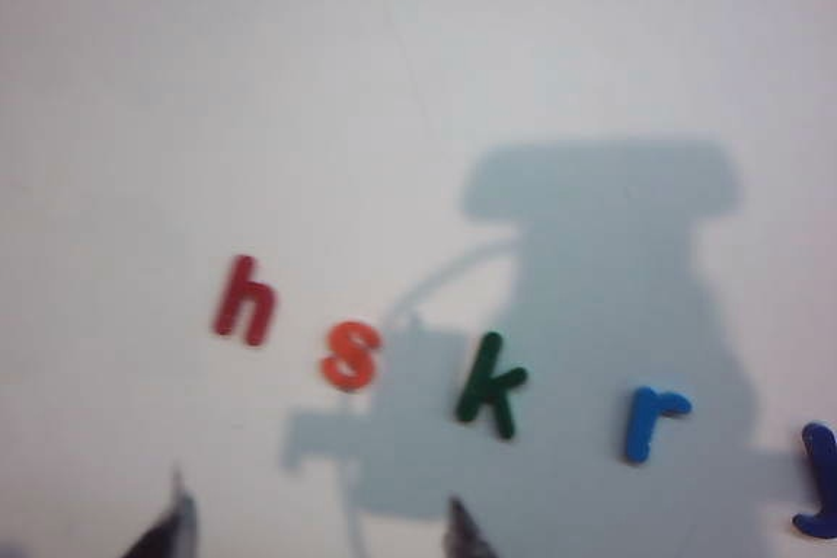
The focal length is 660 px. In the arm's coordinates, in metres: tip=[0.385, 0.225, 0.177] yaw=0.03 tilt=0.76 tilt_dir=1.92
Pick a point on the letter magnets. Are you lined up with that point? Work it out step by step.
Letter magnets: pixel (350, 356)
Spot straight below the gripper: (471, 427)
Offset right in the image ~ -0.044 m
Offset up in the image ~ 0.023 m
Image right, in the arm's axes = (cos(yaw), sin(yaw)) = (cos(0.03), sin(0.03)) = (1.000, 0.030)
Image up, in the arm's axes = (-sin(yaw), cos(yaw)) = (-0.030, 1.000)
Move = offset right * image right + offset up * image up = -0.044 * (1.000, 0.030) + 0.023 * (-0.030, 1.000) = (-0.045, 0.022) m
New position = tip + move = (0.385, 0.225) + (-0.045, 0.022) = (0.340, 0.247) m
Length of the move = sqrt((-0.045)**2 + 0.022**2) = 0.050 m
Lined up (within 0.02 m)? 0.050 >= 0.02, so no
